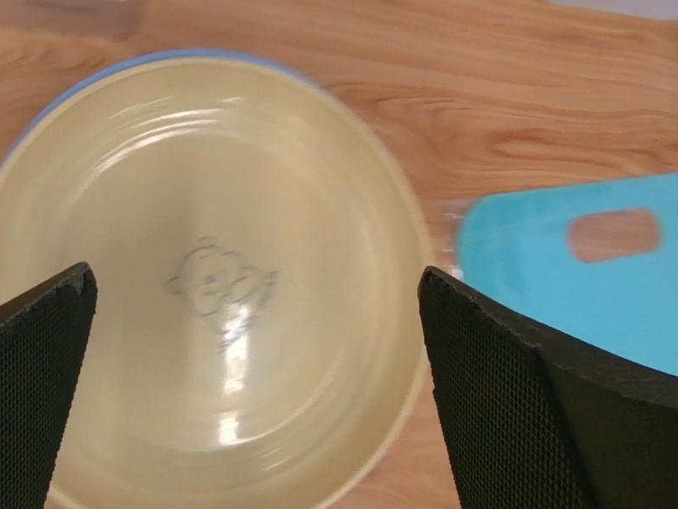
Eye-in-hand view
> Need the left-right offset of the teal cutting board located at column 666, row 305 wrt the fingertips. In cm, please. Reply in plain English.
The horizontal offset in the image from the tool tip to the teal cutting board located at column 666, row 305 is 27.1 centimeters right.
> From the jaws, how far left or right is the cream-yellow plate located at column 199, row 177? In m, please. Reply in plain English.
Centering the tool tip on the cream-yellow plate located at column 199, row 177 calls for a sideways translation of 0.030 meters left.
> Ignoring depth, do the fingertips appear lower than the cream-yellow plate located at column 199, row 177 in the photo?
Yes.
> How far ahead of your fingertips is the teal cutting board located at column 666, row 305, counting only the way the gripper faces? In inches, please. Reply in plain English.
Projected onto the approach axis, the distance from the fingertips to the teal cutting board located at column 666, row 305 comes to 4.2 inches.
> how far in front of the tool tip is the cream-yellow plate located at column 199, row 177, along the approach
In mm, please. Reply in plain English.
The forward offset of the cream-yellow plate located at column 199, row 177 from the gripper's fingertips along the gripper's axis is 110 millimeters.
